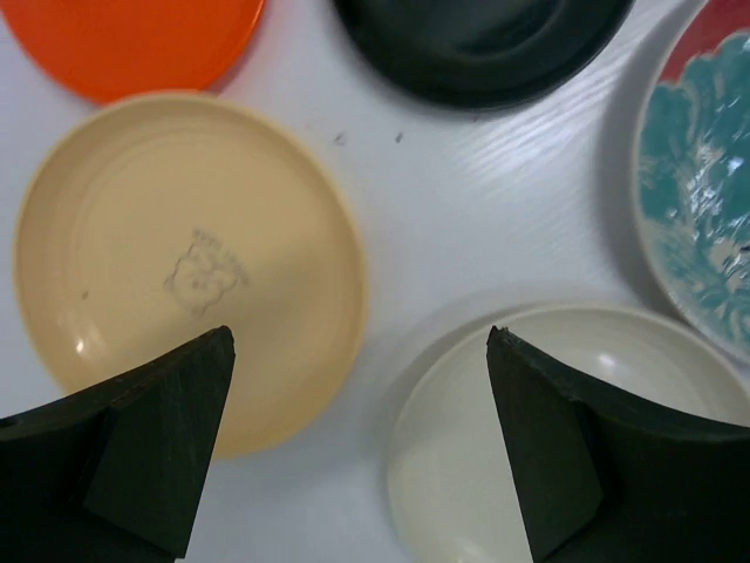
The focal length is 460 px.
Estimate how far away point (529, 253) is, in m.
0.250
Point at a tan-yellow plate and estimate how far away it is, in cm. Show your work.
Location: (176, 246)
Edges: (26, 194), (360, 341)
Size in the image = sqrt((360 - 26)^2 + (341 - 194)^2) = 365 px
Physical size ≈ 19.5 cm
Distance = focal length * physical size / size in the image = 460 * 19.5 / 365 = 24.6 cm
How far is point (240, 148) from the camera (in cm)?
25.4
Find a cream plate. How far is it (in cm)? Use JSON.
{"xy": [468, 456], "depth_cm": 26.8}
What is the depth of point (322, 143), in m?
0.251
